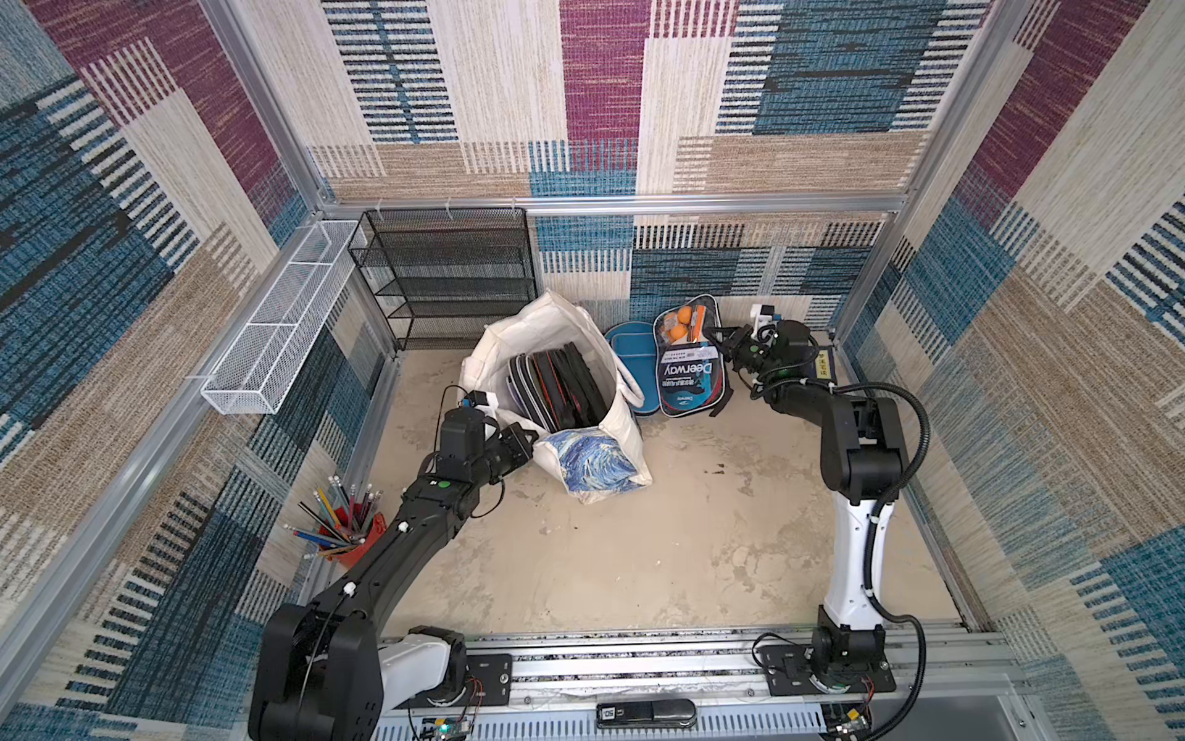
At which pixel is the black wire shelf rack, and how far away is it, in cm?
(433, 273), 111.0 cm
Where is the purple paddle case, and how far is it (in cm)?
(522, 385), 89.1 cm
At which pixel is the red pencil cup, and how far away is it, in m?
(344, 527), 0.819 m
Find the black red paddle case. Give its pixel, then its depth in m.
(560, 388), 0.917 m
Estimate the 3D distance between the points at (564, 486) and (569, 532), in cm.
11.4
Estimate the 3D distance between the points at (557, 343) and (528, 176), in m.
0.338
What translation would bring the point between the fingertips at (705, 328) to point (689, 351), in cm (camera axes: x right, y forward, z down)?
-3.3, 0.3, 5.0
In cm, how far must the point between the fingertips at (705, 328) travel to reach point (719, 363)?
9.4
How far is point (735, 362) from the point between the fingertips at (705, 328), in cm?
10.5
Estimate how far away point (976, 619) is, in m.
0.843
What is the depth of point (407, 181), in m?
0.925
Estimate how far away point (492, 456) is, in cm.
72.3
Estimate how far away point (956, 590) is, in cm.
88.1
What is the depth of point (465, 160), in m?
0.895
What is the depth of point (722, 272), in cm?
112.6
